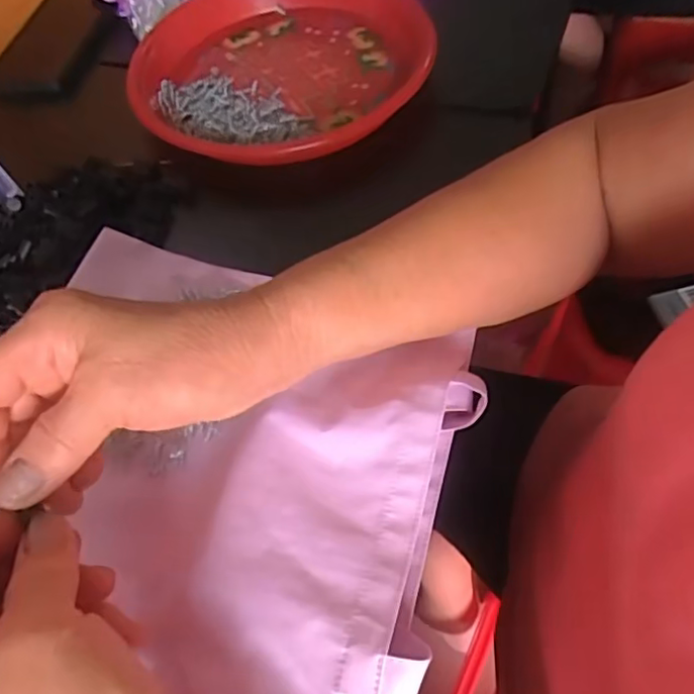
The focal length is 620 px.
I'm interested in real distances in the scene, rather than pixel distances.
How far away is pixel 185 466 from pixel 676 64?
1214 millimetres

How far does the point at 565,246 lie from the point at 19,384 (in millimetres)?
258

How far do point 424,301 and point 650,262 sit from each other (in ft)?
0.452

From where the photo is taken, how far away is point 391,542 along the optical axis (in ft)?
0.900

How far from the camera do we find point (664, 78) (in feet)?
3.833

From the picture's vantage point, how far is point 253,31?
1.788 ft

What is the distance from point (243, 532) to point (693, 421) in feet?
0.639

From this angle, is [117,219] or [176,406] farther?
[117,219]

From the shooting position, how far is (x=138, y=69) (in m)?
0.467

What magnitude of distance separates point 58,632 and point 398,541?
14.0 centimetres

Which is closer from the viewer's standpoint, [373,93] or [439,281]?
[439,281]

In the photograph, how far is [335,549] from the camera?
272 mm

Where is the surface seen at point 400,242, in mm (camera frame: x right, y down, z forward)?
(26, -49, 294)

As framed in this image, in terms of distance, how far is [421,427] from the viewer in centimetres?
29.6

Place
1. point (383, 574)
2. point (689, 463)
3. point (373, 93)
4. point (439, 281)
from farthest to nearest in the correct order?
point (373, 93) > point (439, 281) > point (383, 574) > point (689, 463)

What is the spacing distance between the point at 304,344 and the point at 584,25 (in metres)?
1.151

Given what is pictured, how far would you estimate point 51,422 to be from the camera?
0.784 ft

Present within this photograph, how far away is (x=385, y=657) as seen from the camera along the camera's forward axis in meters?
0.240

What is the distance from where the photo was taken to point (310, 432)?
304 millimetres

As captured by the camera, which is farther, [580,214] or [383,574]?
[580,214]

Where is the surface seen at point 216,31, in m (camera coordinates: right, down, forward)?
(-0.117, -0.283, 0.561)

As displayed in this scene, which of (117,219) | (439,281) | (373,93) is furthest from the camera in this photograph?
(373,93)

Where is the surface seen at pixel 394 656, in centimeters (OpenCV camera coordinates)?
(1.9, 12.1, 24.0)
